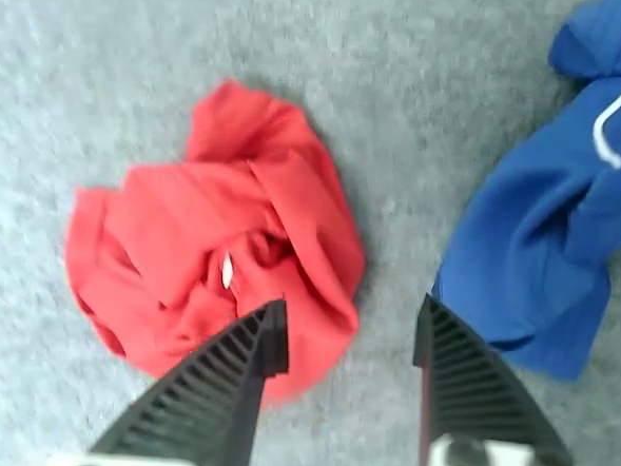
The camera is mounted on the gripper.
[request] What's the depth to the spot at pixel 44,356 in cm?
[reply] 28.9 cm
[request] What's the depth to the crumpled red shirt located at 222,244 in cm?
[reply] 20.5 cm
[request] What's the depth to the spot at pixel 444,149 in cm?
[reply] 25.9 cm
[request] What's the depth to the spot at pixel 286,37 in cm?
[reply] 26.9 cm
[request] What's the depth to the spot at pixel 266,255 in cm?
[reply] 20.7 cm
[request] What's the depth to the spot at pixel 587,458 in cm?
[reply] 25.5 cm
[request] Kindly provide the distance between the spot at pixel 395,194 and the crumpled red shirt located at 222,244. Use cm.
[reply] 10.6 cm
